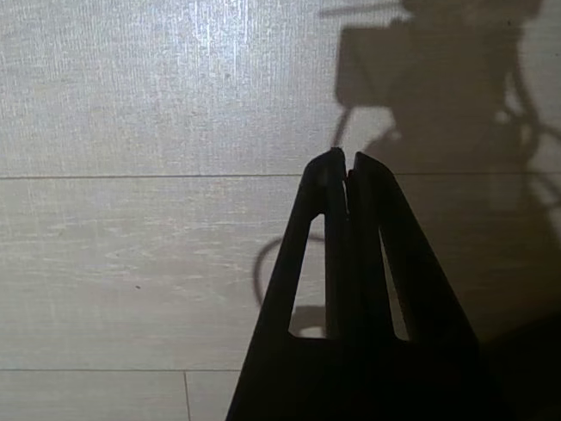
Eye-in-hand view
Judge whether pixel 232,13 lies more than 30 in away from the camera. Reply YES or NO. NO.
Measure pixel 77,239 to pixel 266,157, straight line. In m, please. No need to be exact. Around 0.18 m.
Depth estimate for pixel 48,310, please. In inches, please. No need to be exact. Around 21 in.
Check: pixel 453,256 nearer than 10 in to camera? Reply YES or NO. NO.
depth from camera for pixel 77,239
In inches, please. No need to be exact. Around 20 in.
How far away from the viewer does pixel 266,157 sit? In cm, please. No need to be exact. Around 46 cm.
